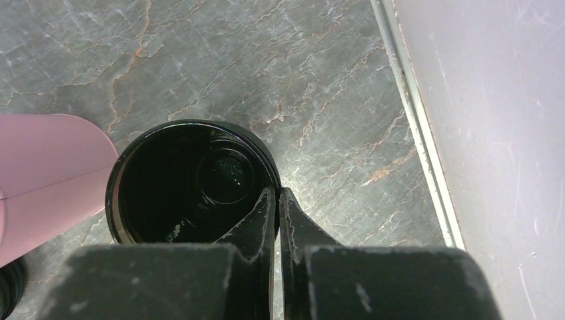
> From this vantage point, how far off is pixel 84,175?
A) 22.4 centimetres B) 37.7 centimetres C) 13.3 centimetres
A)
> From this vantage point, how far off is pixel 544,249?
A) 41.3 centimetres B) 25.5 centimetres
B)
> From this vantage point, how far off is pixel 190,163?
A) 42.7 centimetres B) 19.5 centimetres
B)
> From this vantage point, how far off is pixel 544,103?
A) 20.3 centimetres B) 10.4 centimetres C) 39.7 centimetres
A)
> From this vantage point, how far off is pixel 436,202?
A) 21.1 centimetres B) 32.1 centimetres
B)
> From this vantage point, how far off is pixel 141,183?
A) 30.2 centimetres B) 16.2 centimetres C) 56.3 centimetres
B)
